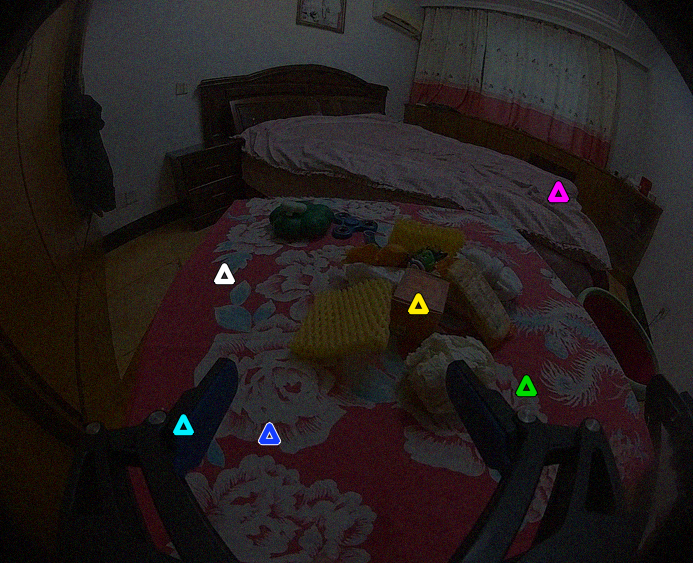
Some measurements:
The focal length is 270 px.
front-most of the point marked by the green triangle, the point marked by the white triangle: The point marked by the green triangle.
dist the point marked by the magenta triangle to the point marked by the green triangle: 145 centimeters.
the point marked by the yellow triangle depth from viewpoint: 21 centimeters.
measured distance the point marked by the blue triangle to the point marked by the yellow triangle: 15 centimeters.
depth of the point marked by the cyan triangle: 6 centimeters.
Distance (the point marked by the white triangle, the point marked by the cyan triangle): 26 centimeters.
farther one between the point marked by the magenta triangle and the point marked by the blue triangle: The point marked by the magenta triangle.
